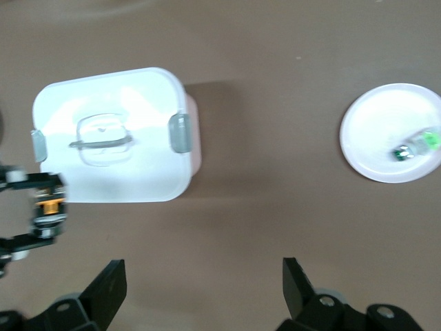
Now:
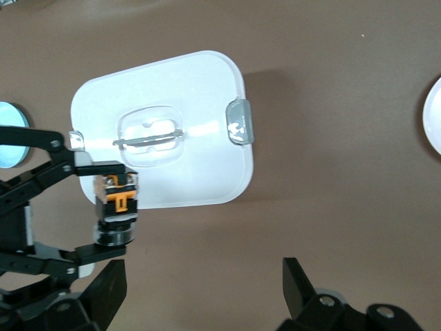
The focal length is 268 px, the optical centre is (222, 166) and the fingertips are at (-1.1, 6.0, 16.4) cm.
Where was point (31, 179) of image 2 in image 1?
out of view
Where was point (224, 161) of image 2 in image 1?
[165, 166]
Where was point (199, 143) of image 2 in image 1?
[145, 148]
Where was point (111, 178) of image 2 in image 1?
[45, 188]
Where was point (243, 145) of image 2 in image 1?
[183, 153]
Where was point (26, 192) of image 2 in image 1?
out of view
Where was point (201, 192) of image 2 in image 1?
[146, 190]
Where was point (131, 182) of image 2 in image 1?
[62, 190]
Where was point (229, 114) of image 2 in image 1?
[171, 126]
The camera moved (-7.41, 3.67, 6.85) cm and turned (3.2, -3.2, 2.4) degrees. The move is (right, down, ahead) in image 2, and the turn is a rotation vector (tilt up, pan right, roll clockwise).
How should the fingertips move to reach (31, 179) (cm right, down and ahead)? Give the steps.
Match in image 1: out of view, so can't triangulate
Depth by eye ≈ 23.6 cm
Right of the camera ≈ -17.1 cm
Down from the camera ≈ 1.2 cm
From the fingertips = (right, down, depth) − fingertips = (-17.1, 1.2, 23.6) − (-1.1, 6.0, 16.4) = (-16.0, -4.8, 7.2) cm
Between the fingers? no
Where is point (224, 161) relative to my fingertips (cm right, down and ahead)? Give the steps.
Match in image 1: (165, 166)
Lens distortion: small
Corrected for the turn = (165, 166) rotated by (-3.2, 3.2, -2.4) degrees = (181, 183)
Shift in x = 181 − 224 = -43 px
Pixels from centre = 181 − 222 = -41 px
Depth = (focal length × move right − pixels from centre × move ahead) ÷ shift = (268 × (-7.41) − (-41) × 6.85) ÷ (-43) = (-1985.88 − (-280.85)) ÷ (-43) = -1705.03 ÷ (-43) = 39.7 cm
Right of the camera = (x − centre x) × depth ÷ focal length = (224 − 222) × 39.7 ÷ 268 = 0.3 cm
Down from the camera = (y − centre y) × depth ÷ focal length = (161 − 166) × 39.7 ÷ 268 = -0.7 cm
From the fingertips = (right, down, depth) − fingertips = (0.3, -0.7, 39.7) − (-1.1, 6.0, 16.4) = (1.4, -6.7, 23.3) cm
Between the fingers? no
